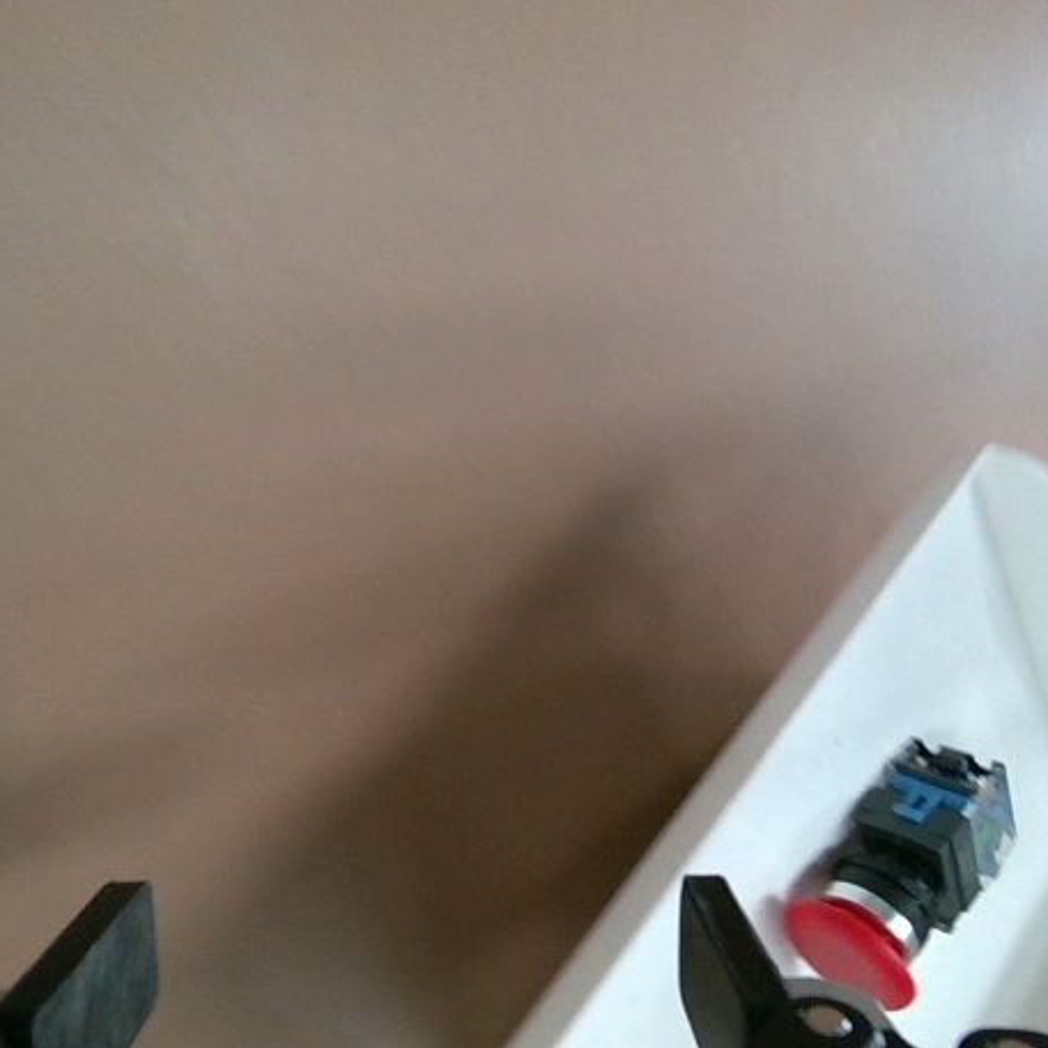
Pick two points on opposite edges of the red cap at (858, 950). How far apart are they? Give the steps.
True span ≈ 4.3 cm
Edges: (784, 913), (912, 977)
Span in pixels = √((912 − 784)² + (977 − 913)²) = 143 px
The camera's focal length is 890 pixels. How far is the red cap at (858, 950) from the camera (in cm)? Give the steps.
Depth = focal length × true span / span in pixels = 890 × 4.3 / 143 = 26.8 cm
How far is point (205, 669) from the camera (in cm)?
30.0
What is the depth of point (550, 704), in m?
0.394
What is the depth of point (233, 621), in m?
0.302
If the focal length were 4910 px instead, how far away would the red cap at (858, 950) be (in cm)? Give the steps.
Depth = focal length × true span / span in pixels = 4910 × 4.3 / 143 = 147.6 cm
